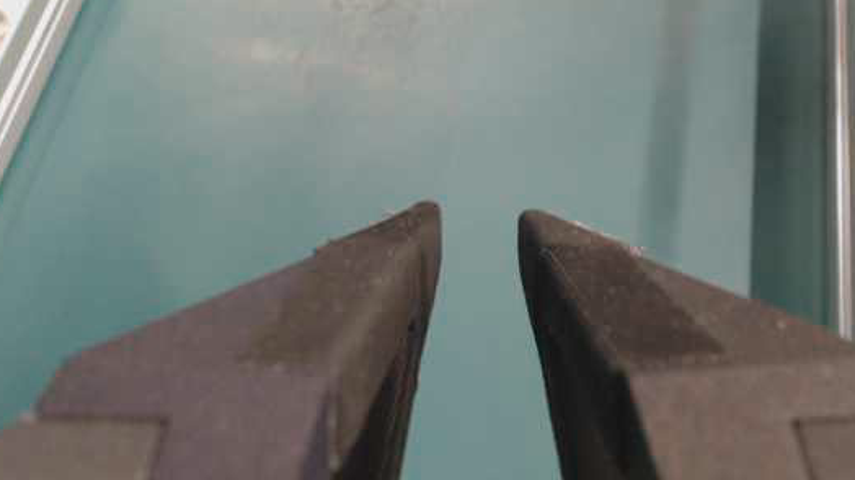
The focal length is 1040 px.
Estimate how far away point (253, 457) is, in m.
0.069
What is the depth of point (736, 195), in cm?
31.9
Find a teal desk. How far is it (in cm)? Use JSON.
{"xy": [441, 49], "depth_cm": 34.0}
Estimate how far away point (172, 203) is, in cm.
30.6
